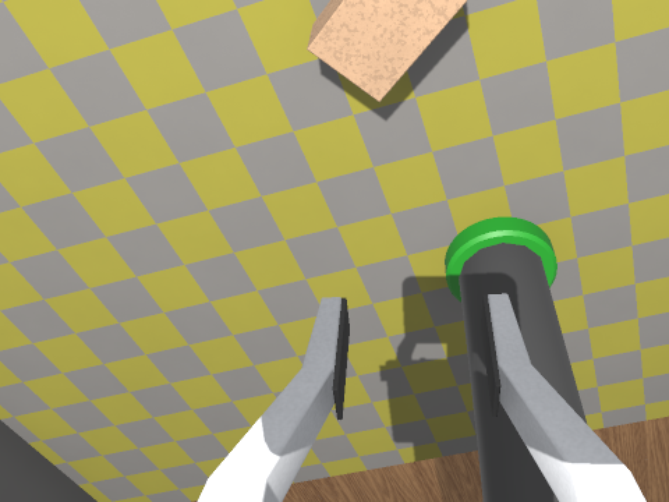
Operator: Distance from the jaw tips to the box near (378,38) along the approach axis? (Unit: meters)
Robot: It's 0.265 m.
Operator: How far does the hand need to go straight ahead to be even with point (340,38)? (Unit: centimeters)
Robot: Still 26.5 cm.
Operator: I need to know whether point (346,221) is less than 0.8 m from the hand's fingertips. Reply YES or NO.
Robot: YES
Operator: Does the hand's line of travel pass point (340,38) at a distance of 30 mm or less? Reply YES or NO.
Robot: NO
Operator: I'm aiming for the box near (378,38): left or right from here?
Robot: I'd say left.
